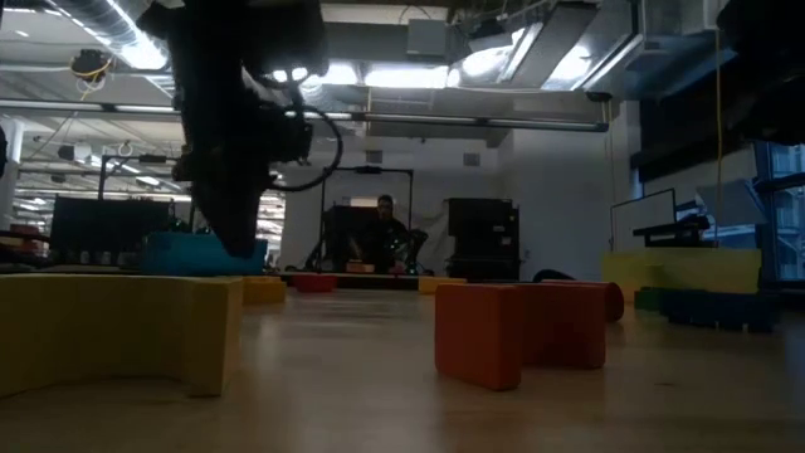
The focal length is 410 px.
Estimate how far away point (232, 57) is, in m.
0.346
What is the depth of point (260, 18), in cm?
32.2
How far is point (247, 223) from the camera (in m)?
0.356
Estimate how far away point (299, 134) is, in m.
0.386
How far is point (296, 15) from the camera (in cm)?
31.9
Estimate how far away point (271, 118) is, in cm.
36.9
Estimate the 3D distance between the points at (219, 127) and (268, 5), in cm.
10.4
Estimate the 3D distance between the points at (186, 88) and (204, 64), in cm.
2.5
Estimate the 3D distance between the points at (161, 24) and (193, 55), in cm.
4.5
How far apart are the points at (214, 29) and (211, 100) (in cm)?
5.7
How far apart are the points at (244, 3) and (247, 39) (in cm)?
3.2
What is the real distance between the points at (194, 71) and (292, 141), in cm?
10.7
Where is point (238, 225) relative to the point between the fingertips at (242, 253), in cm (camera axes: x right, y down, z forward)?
0.7, -2.6, -2.7
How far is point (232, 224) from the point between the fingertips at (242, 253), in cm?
4.1
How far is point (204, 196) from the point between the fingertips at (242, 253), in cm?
6.2
